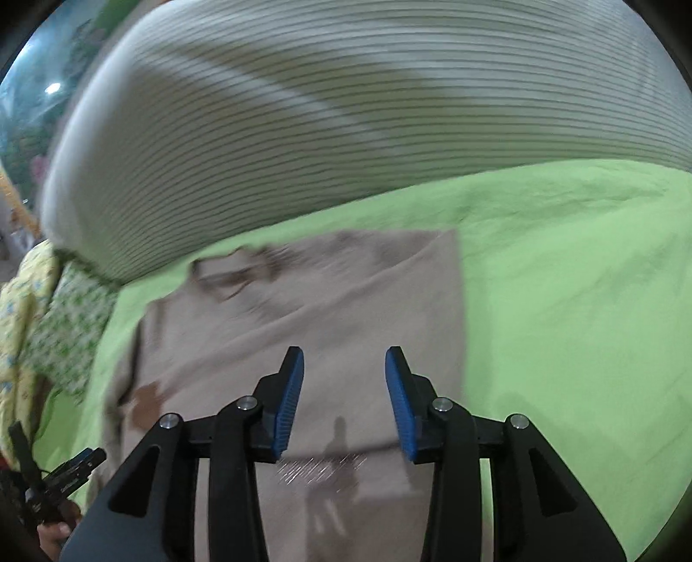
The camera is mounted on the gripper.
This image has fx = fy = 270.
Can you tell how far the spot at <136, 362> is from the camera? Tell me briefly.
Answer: Maybe 13.1in.
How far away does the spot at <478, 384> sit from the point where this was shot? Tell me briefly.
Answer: Looks like 6.2in.
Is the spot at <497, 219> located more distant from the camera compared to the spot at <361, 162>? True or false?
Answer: false
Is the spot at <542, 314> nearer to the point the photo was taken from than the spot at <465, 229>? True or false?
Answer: true
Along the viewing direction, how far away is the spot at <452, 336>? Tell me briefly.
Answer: Close to 7.1in.
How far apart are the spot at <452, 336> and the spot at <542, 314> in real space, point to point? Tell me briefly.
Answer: That's roughly 3.0in.
